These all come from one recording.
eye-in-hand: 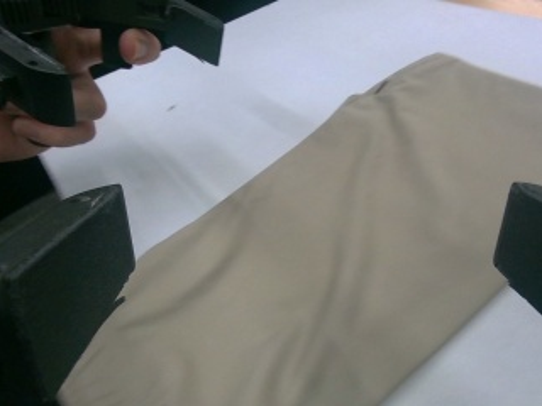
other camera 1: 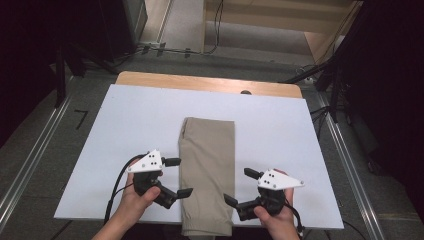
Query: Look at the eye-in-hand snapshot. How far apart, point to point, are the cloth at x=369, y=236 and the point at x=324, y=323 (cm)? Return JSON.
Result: {"answer_cm": 6.5}
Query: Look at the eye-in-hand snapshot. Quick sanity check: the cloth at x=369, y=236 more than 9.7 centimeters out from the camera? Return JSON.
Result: {"answer": true}
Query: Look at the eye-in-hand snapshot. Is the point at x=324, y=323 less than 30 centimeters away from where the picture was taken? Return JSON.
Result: {"answer": true}
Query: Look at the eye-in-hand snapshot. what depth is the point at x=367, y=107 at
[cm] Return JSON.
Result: {"answer_cm": 32.8}
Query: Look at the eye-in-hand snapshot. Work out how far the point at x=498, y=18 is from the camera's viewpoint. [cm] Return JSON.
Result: {"answer_cm": 40.6}
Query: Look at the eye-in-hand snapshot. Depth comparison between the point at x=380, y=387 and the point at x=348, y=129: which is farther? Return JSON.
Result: {"answer": "point at x=348, y=129"}
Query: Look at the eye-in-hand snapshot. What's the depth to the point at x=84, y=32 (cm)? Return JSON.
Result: {"answer_cm": 22.8}
